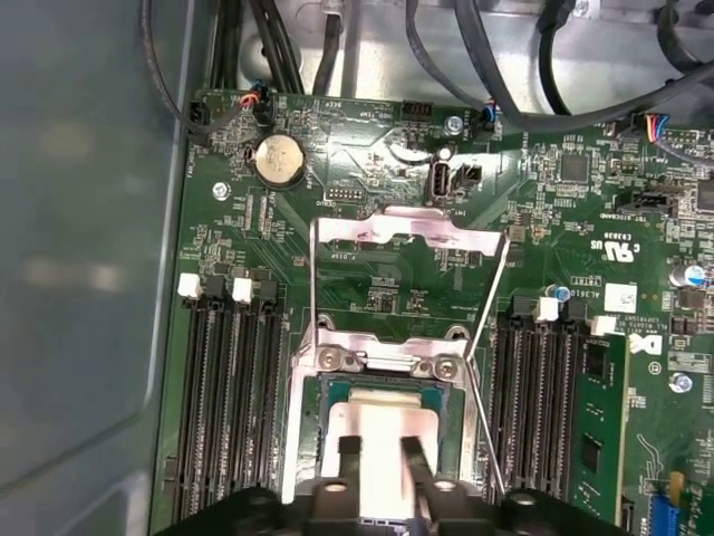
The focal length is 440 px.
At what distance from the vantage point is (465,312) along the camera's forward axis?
18.1 cm

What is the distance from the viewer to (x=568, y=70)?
20.0 centimetres

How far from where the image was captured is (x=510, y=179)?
184 millimetres

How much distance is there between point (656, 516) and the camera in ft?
0.570

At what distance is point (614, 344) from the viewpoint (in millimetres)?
155

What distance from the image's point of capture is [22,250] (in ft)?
0.337

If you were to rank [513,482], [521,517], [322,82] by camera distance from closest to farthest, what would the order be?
[521,517], [513,482], [322,82]

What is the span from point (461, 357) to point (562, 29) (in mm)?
157

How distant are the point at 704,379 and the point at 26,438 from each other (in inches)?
9.30

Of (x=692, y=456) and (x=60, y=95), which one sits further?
(x=692, y=456)

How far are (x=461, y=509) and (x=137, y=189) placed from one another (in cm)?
14.0

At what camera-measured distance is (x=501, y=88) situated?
0.150 metres

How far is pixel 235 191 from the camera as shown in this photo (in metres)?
0.184

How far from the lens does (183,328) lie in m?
0.179

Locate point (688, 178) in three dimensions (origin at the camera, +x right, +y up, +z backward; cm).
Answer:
(14.0, 4.0, -18.4)

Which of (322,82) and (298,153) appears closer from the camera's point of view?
(298,153)

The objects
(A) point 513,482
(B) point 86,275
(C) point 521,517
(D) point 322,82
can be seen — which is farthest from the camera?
(D) point 322,82

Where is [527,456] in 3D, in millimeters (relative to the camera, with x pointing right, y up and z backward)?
(69, -73, -175)

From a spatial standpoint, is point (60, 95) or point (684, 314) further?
point (684, 314)

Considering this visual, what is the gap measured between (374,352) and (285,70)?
0.130 meters

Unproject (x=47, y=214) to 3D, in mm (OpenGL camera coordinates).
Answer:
(-77, 14, -110)

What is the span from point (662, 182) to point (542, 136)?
5.3cm

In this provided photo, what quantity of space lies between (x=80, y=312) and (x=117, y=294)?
20 mm
